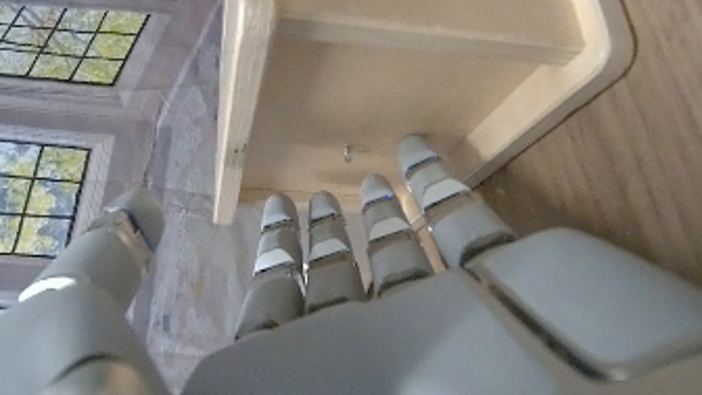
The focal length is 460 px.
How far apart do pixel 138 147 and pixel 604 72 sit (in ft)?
2.21

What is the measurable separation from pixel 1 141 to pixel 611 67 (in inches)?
30.11

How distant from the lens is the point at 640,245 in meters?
0.14

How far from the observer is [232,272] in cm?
65.8

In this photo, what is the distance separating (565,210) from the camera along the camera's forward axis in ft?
0.54

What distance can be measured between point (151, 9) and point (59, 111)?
260 millimetres

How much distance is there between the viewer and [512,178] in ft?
0.59

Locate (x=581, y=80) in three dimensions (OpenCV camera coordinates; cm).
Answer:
(6.0, -2.9, 13.9)

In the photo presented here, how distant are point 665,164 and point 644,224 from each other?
0.051ft

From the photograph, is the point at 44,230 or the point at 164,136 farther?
the point at 164,136

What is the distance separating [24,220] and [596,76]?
2.242 ft

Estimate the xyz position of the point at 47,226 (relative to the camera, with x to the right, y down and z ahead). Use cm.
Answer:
(-42.4, 3.8, 58.4)

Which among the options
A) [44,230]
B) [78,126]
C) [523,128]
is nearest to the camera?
[523,128]

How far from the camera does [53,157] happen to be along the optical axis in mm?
629

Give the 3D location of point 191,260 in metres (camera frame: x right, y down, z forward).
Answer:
(-0.232, 0.083, 0.641)

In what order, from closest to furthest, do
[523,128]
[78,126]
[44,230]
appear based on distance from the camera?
[523,128]
[44,230]
[78,126]

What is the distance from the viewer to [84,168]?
63.8 centimetres

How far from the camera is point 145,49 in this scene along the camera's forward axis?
2.510 ft

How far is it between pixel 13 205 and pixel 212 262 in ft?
0.95

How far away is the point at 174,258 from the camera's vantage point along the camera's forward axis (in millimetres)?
632

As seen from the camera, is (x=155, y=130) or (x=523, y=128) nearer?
(x=523, y=128)

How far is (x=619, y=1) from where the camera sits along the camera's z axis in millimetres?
140

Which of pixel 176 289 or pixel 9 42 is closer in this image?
pixel 176 289
